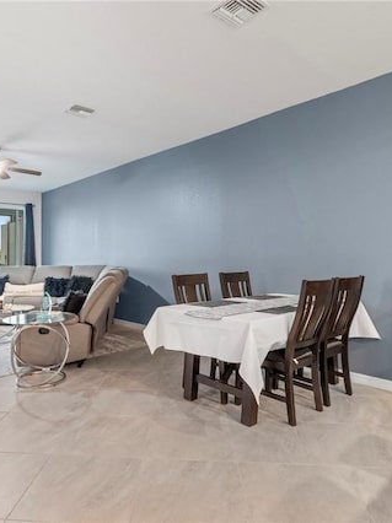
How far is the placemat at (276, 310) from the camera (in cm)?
272.9
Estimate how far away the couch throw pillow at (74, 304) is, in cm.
390.6
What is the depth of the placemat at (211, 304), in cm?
304.9
